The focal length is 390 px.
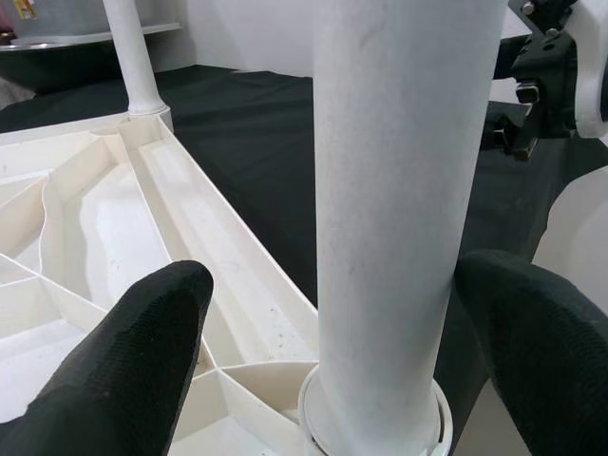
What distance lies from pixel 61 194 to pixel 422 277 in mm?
398

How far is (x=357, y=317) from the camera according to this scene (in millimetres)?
90

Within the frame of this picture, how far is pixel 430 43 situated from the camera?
64 mm

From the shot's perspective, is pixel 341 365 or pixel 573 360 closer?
pixel 573 360

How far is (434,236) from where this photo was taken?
0.084 m

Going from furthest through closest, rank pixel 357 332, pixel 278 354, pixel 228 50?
pixel 228 50 → pixel 278 354 → pixel 357 332

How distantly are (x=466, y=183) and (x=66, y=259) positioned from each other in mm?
313

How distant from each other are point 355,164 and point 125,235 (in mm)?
306

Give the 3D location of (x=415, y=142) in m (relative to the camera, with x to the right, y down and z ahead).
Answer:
(0.020, -0.016, 0.070)

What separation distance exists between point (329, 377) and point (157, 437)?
0.048m

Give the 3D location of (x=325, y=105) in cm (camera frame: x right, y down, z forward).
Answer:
(0.4, -2.4, 7.4)

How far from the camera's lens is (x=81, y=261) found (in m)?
0.301

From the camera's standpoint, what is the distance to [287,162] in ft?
1.537

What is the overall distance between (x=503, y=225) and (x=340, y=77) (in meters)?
0.325

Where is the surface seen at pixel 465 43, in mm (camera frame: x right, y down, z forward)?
(27, -32, 65)

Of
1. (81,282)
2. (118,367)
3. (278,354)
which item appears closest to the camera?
(118,367)

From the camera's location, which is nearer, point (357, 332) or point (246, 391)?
point (357, 332)

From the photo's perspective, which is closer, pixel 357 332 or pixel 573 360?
pixel 573 360

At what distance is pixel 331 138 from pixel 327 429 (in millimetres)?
83

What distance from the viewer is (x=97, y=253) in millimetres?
311

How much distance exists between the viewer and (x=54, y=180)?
1.248 ft

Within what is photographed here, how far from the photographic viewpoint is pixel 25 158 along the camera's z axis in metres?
0.441

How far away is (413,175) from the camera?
2.88 inches
